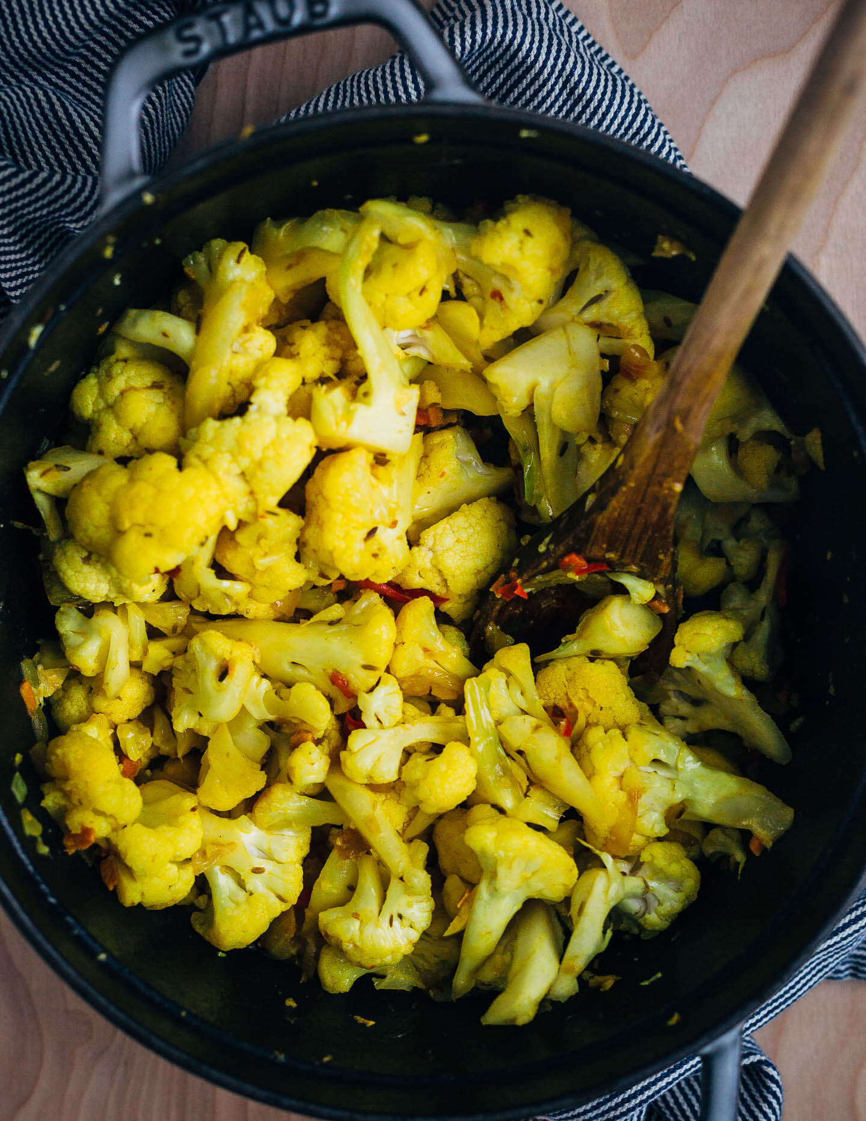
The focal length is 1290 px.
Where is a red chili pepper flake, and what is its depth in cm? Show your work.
Location: (401, 592)
Edge pixels: (355, 582), (447, 601)
Apparent span = √((447 - 355)² + (601 - 582)²) = 94 px
Physical span ≈ 2.8 cm
Depth = focal length · physical span / apparent span = 1290 · 2.8 / 94 = 38.4 cm
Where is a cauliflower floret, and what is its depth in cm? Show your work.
Location: (384, 380)
Edge pixels: (362, 221), (371, 450)
Apparent span = √((371 - 362)² + (450 - 221)²) = 229 px
Physical span ≈ 6.1 cm
Depth = focal length · physical span / apparent span = 1290 · 6.1 / 229 = 34.4 cm
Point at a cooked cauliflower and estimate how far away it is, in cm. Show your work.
Location: (146, 513)
Edge pixels: (68, 522), (228, 503)
Apparent span = √((228 - 68)² + (522 - 503)²) = 161 px
Physical span ≈ 4.2 cm
Depth = focal length · physical span / apparent span = 1290 · 4.2 / 161 = 33.7 cm
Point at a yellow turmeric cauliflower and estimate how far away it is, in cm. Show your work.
Location: (227, 328)
Edge pixels: (215, 415), (236, 242)
Apparent span = √((236 - 215)² + (415 - 242)²) = 174 px
Physical span ≈ 4.7 cm
Depth = focal length · physical span / apparent span = 1290 · 4.7 / 174 = 34.8 cm
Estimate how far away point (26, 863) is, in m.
0.34
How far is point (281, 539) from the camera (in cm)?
35.1
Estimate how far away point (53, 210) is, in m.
0.37
